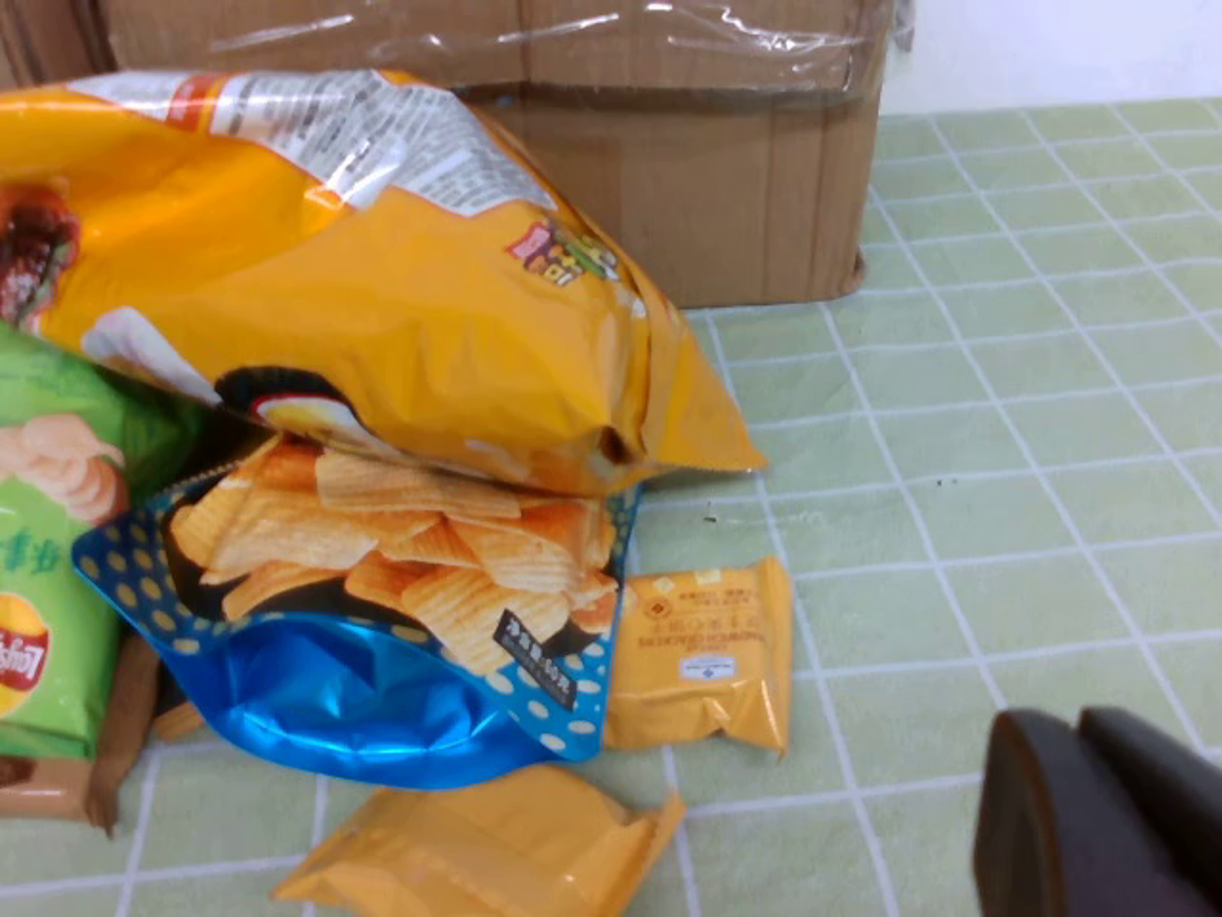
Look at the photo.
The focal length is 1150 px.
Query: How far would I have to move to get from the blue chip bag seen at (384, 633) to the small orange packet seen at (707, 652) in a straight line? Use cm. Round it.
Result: approx. 9 cm
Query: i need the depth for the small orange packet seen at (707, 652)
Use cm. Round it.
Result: approx. 31 cm
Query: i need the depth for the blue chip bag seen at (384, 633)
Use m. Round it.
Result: approx. 0.26 m
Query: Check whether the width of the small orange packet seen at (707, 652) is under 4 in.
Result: yes
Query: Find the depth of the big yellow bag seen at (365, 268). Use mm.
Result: approx. 267 mm
